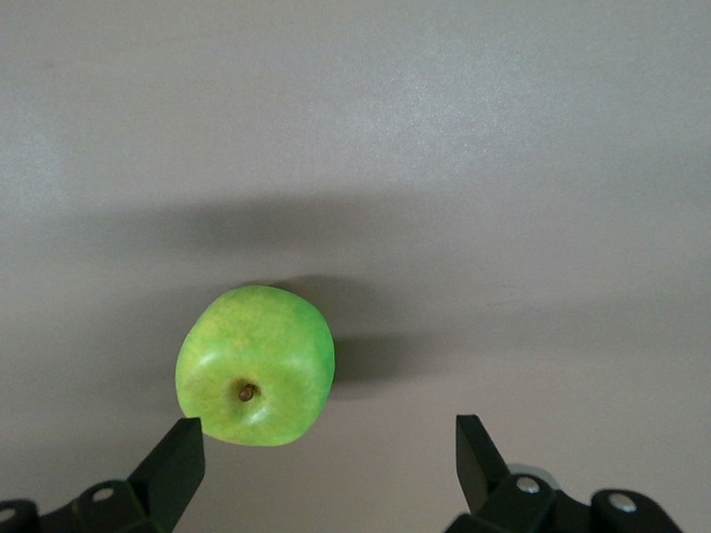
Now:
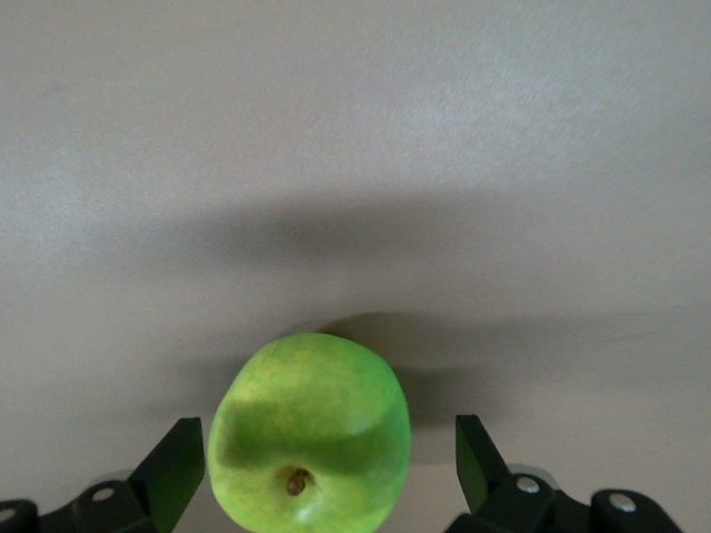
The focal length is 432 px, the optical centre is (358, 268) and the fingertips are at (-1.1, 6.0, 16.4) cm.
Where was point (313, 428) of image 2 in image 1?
[262, 348]
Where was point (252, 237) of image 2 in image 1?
[212, 223]
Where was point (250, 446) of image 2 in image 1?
[213, 362]
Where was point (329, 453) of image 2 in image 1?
[273, 367]
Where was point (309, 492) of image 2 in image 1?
[255, 400]
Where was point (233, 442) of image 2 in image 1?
[200, 359]
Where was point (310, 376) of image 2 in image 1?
[262, 312]
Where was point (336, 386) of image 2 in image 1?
[281, 320]
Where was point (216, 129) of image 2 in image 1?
[190, 117]
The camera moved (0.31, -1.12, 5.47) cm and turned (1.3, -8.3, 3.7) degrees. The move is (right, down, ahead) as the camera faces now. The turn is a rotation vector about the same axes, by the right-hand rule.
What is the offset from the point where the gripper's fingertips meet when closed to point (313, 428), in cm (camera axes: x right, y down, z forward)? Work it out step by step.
Same point in image 1: (262, 348)
Lens distortion: small
Without the rotation = (262, 348) rotated by (-1.3, 8.3, -3.7) degrees = (331, 360)
Parallax in y = 360 - 428 = -68 px
Pixels from centre = 360 - 268 = 92 px
Depth = (focal length · move down - pixels from centre · move ahead) / parallax = (432 · (-1.12) - 92 · 5.47) / (-68) = (-483.84 - 503.24) / (-68) = -987.08 / (-68) = 14.5 cm
Right of the camera = (x - centre x) · depth / focal length = (313 - 358) · 14.5 / 432 = -1.5 cm
Down from the camera = (y - centre y) · depth / focal length = (428 - 268) · 14.5 / 432 = 5.4 cm
From the fingertips = (right, down, depth) - fingertips = (-1.5, 5.4, 14.5) - (-1.1, 6.0, 16.4) = (-0.4, -0.6, -1.9) cm
Between the fingers? yes
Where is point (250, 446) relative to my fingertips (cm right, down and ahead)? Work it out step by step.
Same point in image 1: (213, 362)
Lens distortion: small
Without the rotation = (213, 362) rotated by (-1.3, 8.3, -3.7) degrees = (286, 376)
Parallax in y = 376 - 446 = -70 px
Pixels from centre = 376 - 268 = 108 px
Depth = (focal length · move down - pixels from centre · move ahead) / parallax = (432 · (-1.12) - 108 · 5.47) / (-70) = (-483.84 - 590.76) / (-70) = -1074.6 / (-70) = 15.4 cm
Right of the camera = (x - centre x) · depth / focal length = (250 - 358) · 15.4 / 432 = -3.9 cm
Down from the camera = (y - centre y) · depth / focal length = (446 - 268) · 15.4 / 432 = 6.3 cm
From the fingertips = (right, down, depth) - fingertips = (-3.9, 6.3, 15.4) - (-1.1, 6.0, 16.4) = (-2.8, 0.3, -1.0) cm
Between the fingers? maybe
